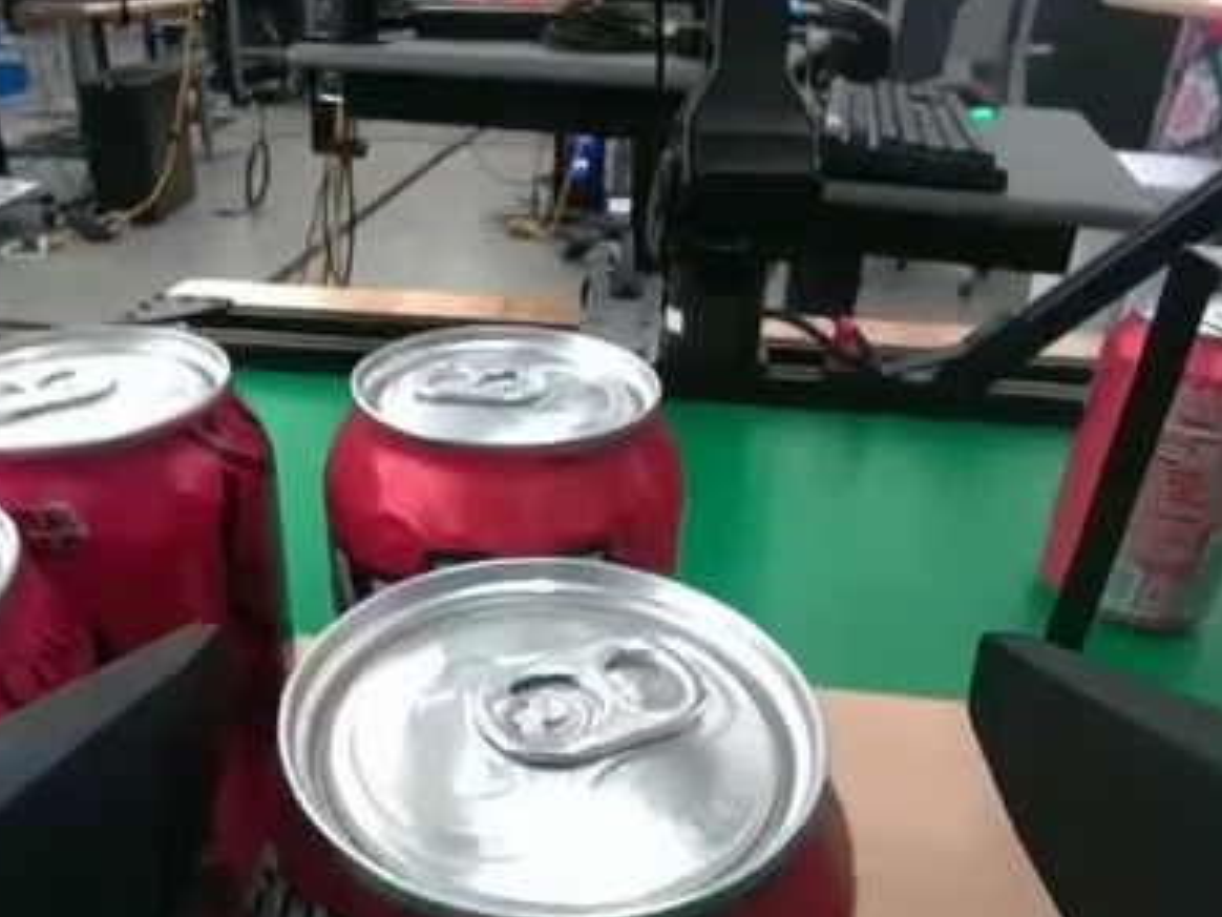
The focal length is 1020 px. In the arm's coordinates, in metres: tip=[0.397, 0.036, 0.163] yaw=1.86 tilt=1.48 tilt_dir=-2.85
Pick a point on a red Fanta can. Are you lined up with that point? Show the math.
Red Fanta can: at (552, 786)
Going straight down, the gripper lands at: (607, 672)
Offset right in the picture ≈ -0.007 m
Offset up in the picture ≈ -0.019 m
Picture right, in the arm's axes = (cos(yaw), sin(yaw)) = (cos(1.86), sin(1.86)) = (-0.285, 0.958)
Picture up, in the arm's axes = (-sin(yaw), cos(yaw)) = (-0.958, -0.285)
Move = offset right × picture right + offset up × picture up = -0.007 × (-0.285, 0.958) + (-0.019) × (-0.958, -0.285) = (0.020, -0.001) m
Goal = tip + move = (0.397, 0.036) + (0.020, -0.001) = (0.417, 0.035) m
Distance to move = √(0.020² + (-0.001)²) = 0.02002 m
Lined up (within 0.02 m)? 0.02002 ≥ 0.02, so no
